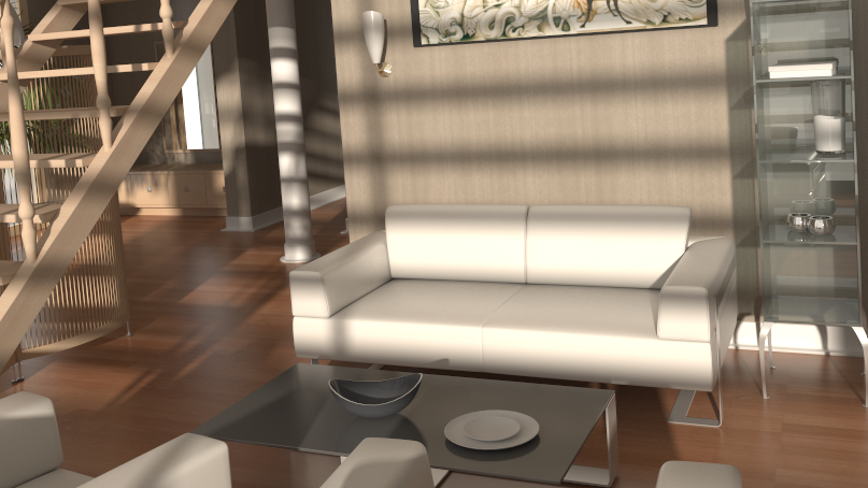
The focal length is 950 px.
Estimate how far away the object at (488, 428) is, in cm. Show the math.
Edge pixels: (463, 428), (520, 428)
True size ≈ 17.7 cm
Apparent size = 520 - 463 = 57 px
Depth = focal length · true size / apparent size = 950 · 17.7 / 57 = 295.0 cm
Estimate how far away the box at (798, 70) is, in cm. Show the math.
Edge pixels: (768, 71), (837, 67)
True size ≈ 27.7 cm
Apparent size = √((837 - 768)² + (71 - 67)²) = 69 px
Depth = focal length · true size / apparent size = 950 · 27.7 / 69 = 381.4 cm
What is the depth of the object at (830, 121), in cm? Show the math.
Edge pixels: (827, 80), (829, 153)
True size ≈ 29.5 cm
Apparent size = √((829 - 827)² + (153 - 80)²) = 73 px
Depth = focal length · true size / apparent size = 950 · 29.5 / 73 = 383.9 cm
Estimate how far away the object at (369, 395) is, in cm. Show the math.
Edge pixels: (329, 386), (421, 379)
True size ≈ 31.1 cm
Apparent size = √((421 - 329)² + (386 - 379)²) = 92 px
Depth = focal length · true size / apparent size = 950 · 31.1 / 92 = 321.1 cm
